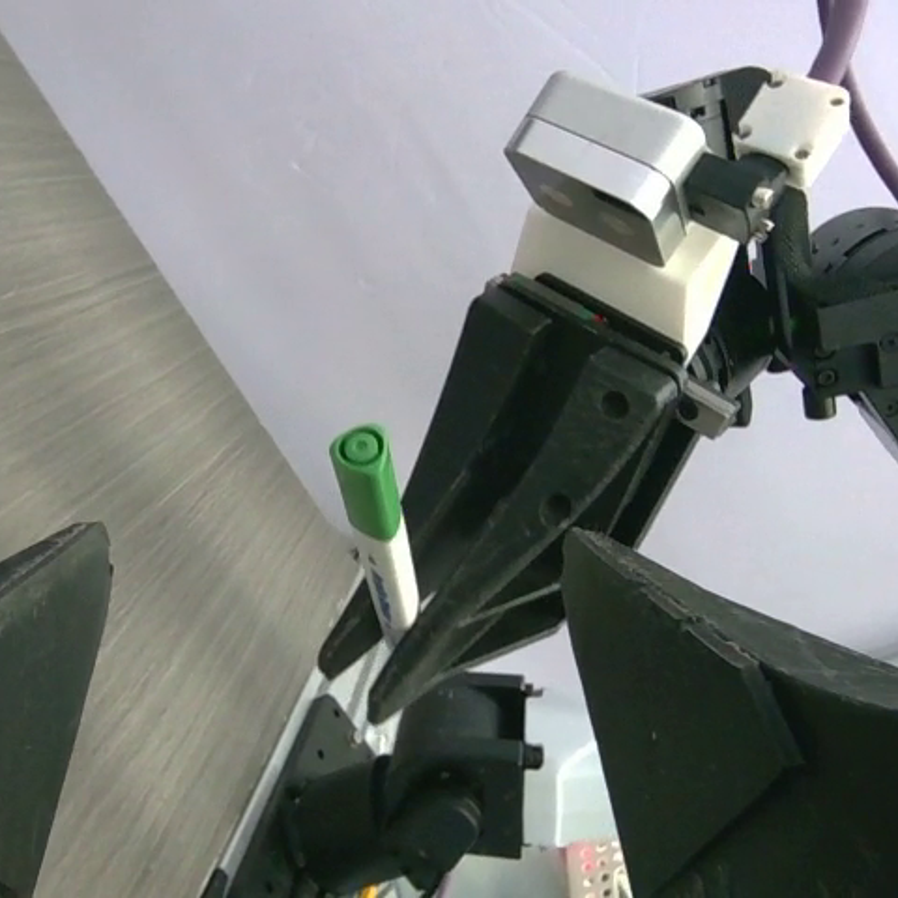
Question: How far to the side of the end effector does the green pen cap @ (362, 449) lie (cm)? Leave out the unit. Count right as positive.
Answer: 0.5

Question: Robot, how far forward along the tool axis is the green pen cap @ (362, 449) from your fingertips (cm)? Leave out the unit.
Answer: 2.3

